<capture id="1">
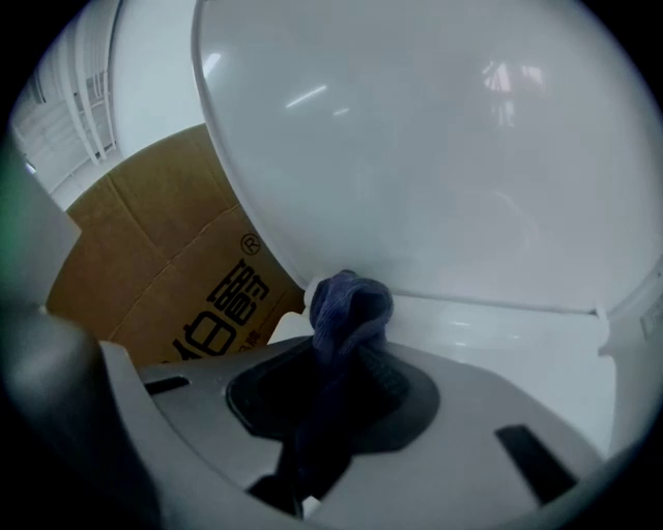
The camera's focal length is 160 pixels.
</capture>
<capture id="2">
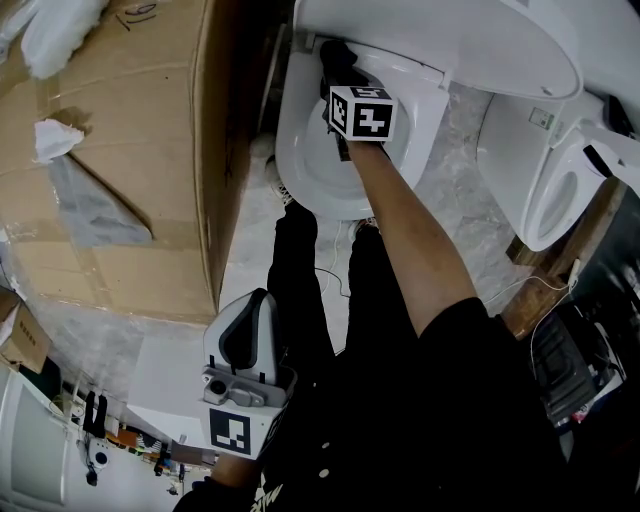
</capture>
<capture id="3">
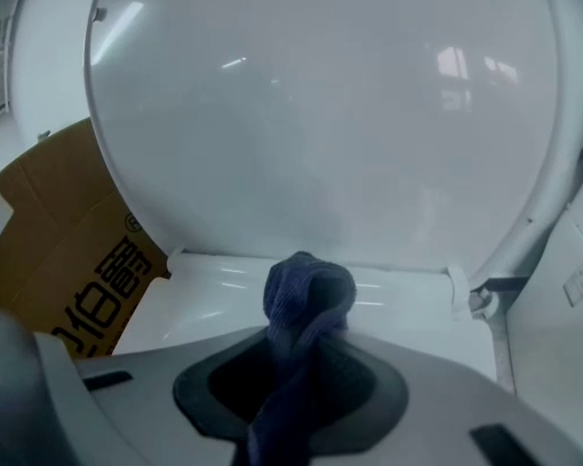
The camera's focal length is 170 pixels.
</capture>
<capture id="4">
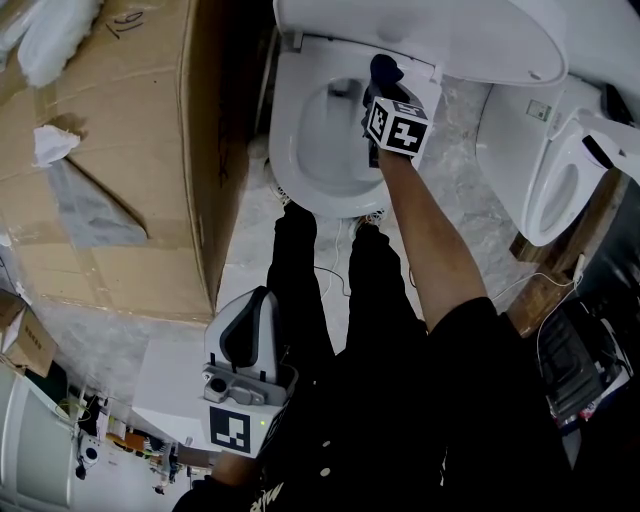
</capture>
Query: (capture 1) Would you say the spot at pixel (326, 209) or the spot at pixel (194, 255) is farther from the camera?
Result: the spot at pixel (194, 255)
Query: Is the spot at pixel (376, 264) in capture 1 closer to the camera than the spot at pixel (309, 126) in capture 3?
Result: no
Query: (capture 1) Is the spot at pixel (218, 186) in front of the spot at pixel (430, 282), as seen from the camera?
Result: no
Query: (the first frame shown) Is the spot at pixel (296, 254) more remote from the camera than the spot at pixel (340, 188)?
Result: yes
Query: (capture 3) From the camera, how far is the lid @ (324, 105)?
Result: 89 millimeters
